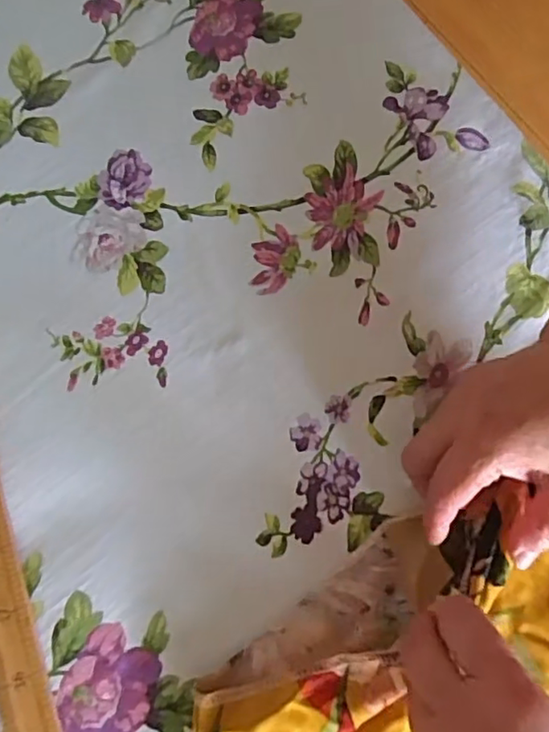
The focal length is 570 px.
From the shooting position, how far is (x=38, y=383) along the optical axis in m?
0.375

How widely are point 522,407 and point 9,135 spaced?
0.386 m

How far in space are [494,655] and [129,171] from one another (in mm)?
353

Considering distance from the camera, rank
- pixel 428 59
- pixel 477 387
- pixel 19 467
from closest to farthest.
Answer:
1. pixel 477 387
2. pixel 19 467
3. pixel 428 59

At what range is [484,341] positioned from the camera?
0.386 m

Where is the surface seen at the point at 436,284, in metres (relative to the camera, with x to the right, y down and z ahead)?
(0.112, -0.059, 0.389)

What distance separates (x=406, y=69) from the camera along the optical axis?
1.350 ft

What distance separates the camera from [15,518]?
1.196ft

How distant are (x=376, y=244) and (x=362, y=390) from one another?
0.102 m

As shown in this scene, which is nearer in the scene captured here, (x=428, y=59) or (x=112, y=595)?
(x=112, y=595)

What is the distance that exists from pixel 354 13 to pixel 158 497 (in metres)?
0.399

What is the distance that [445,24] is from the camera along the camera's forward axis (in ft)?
3.260

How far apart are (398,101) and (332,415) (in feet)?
0.796

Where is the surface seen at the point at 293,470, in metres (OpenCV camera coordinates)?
(0.012, 0.060, 0.372)

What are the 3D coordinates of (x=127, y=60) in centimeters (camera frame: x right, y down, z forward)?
(-11.6, -24.0, 40.9)

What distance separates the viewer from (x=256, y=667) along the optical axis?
1.157 ft

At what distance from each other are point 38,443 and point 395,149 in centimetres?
31.5

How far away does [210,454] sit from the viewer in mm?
372

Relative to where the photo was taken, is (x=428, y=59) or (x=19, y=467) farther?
(x=428, y=59)

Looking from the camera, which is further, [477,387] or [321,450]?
[321,450]

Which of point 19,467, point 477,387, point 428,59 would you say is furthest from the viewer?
point 428,59

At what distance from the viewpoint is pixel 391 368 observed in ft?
1.255

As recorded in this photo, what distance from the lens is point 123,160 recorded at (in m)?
0.396
